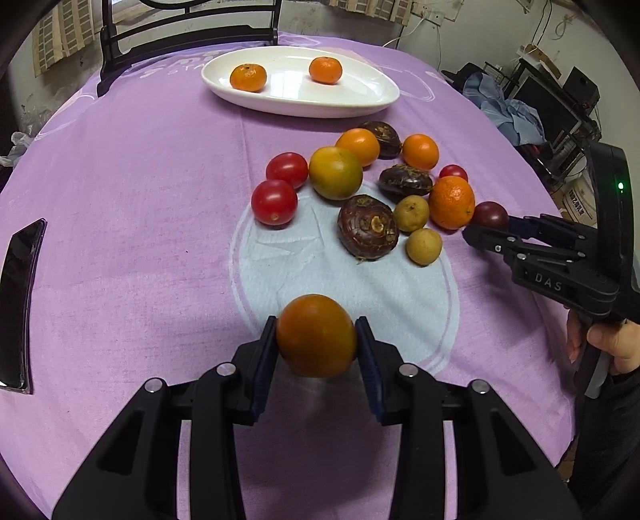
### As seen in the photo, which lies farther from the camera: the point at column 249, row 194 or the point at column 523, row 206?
The point at column 523, row 206, it's more distant.

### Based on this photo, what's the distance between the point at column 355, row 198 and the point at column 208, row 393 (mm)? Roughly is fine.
Straight line: 135 millimetres.

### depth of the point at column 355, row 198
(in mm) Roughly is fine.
Roughly 154 millimetres.

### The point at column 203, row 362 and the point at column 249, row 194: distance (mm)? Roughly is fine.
approx 115 millimetres

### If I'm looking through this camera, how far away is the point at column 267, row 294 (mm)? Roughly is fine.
About 136 millimetres.

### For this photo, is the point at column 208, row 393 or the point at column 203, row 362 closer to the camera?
The point at column 208, row 393 is the nearer one.

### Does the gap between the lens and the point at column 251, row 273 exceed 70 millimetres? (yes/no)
Yes

